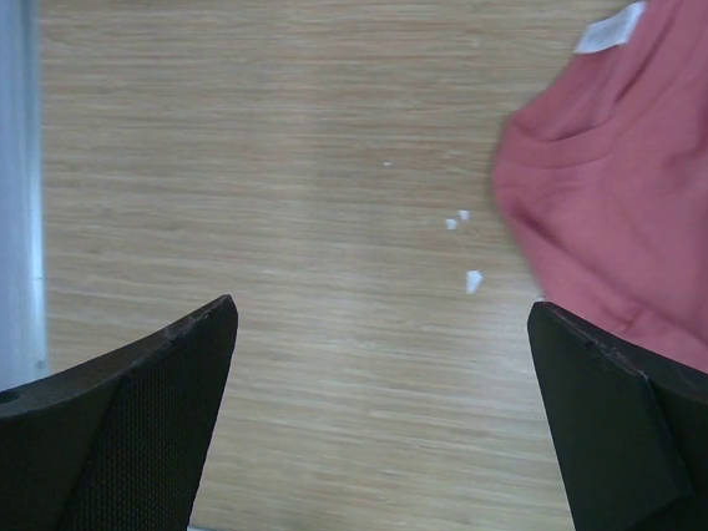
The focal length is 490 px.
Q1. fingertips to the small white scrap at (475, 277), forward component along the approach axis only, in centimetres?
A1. 11.7

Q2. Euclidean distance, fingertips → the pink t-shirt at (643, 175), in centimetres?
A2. 23.1

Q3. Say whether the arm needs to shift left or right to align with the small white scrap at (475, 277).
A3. right

